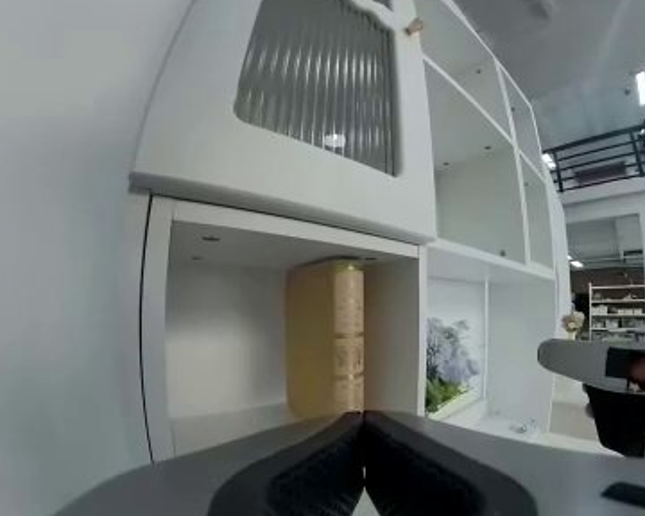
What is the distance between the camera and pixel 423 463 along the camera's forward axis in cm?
6.4

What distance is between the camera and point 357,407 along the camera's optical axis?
0.950 ft

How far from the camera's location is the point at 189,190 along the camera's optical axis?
177 millimetres

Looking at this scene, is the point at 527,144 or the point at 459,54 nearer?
the point at 459,54

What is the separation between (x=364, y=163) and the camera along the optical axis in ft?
0.847

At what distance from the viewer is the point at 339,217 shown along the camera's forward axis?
9.29 inches

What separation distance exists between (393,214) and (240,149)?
0.153m

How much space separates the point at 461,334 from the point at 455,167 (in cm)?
50.2

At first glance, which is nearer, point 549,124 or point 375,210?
point 375,210

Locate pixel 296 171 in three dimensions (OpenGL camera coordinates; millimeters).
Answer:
(-21, 69, -213)

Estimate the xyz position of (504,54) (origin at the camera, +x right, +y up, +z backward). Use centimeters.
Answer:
(239.5, 290.4, -280.5)

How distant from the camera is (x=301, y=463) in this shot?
6.6cm

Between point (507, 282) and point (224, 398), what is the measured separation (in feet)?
2.870

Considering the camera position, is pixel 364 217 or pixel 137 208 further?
pixel 364 217

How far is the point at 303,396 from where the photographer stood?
0.349m

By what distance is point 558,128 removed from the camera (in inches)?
133.43

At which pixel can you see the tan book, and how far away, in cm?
(326, 339), 30.8 cm

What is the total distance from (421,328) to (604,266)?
263.21 inches
